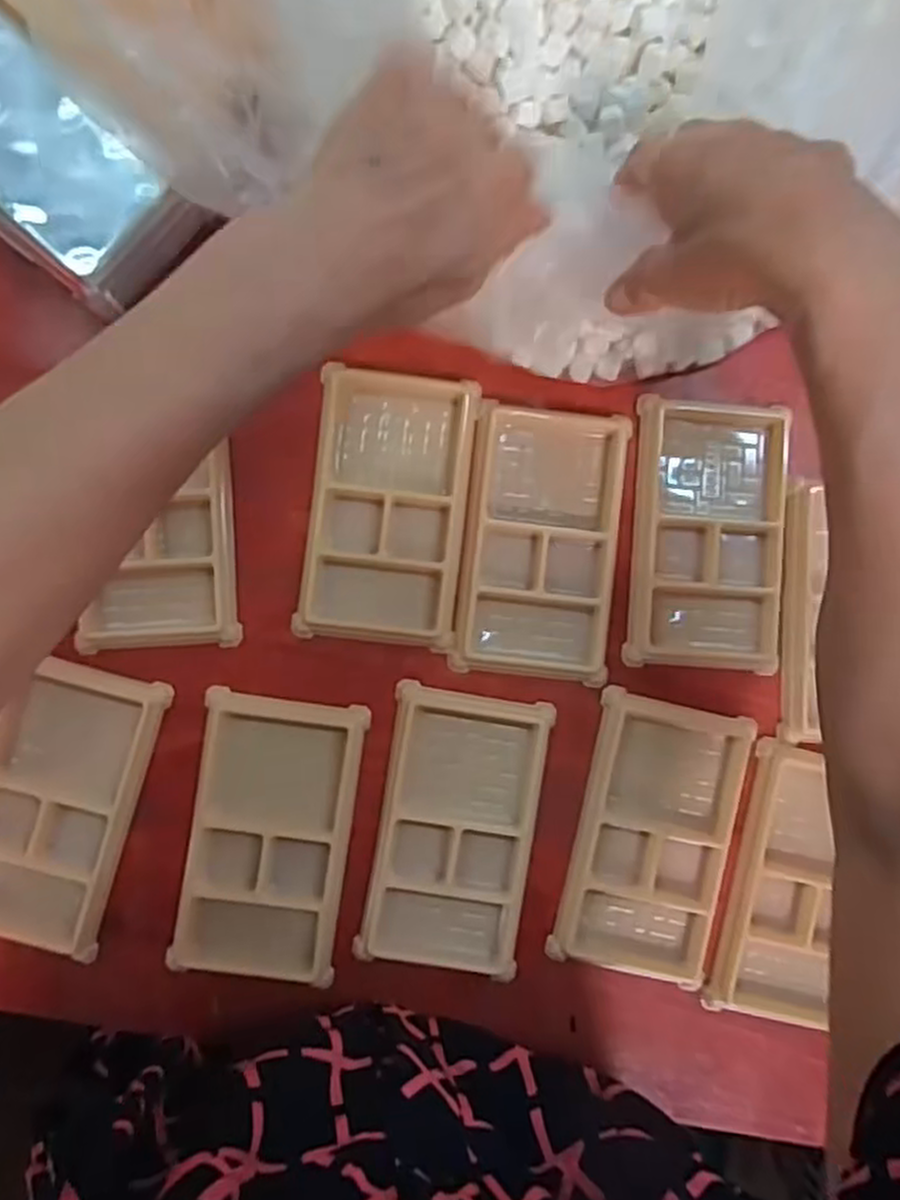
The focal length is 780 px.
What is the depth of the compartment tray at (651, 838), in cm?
39.8
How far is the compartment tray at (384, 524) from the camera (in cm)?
39.7
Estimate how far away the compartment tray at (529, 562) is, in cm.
40.1
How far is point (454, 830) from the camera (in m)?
0.388
